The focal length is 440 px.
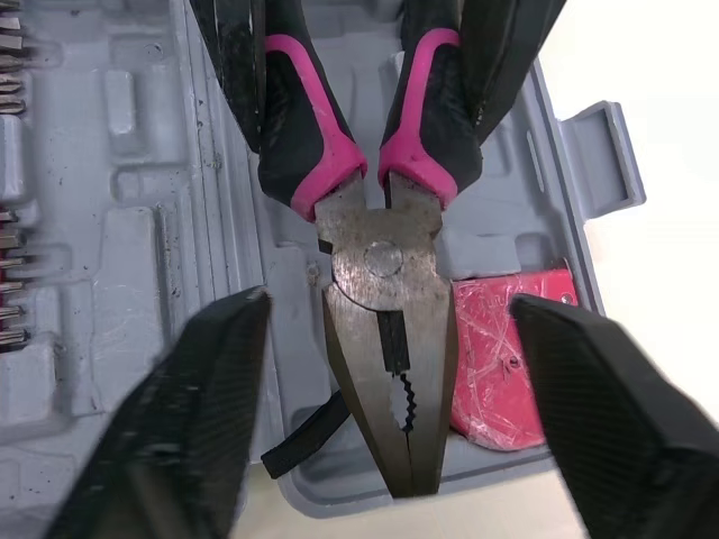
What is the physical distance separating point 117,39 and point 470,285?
0.150 m

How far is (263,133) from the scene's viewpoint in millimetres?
92

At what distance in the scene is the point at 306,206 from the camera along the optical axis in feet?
0.294

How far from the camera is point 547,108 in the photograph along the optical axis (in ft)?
0.548

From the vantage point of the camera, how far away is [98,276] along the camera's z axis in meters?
0.129

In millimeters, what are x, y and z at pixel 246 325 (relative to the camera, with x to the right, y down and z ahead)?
(-23, 11, 90)

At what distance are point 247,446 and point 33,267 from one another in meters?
0.096

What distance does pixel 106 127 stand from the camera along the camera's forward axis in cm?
14.4

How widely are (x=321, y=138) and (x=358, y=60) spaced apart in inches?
3.99

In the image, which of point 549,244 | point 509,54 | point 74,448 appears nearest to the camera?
point 509,54

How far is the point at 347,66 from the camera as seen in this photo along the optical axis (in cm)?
16.9

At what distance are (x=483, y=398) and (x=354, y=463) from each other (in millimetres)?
46

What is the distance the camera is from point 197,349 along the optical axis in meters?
0.074

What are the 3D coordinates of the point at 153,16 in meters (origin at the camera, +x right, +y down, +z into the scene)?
(-0.074, -0.092, 0.155)

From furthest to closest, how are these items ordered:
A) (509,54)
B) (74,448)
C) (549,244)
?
(549,244) → (74,448) → (509,54)

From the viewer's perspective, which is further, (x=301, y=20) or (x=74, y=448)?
(x=74, y=448)

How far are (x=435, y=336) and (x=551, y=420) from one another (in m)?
0.029

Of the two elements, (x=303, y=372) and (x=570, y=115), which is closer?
(x=303, y=372)

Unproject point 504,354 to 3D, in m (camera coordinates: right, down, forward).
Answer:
(0.048, 0.027, 0.146)

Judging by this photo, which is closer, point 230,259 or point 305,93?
point 305,93

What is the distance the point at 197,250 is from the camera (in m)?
0.134

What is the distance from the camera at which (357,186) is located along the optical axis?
0.089m
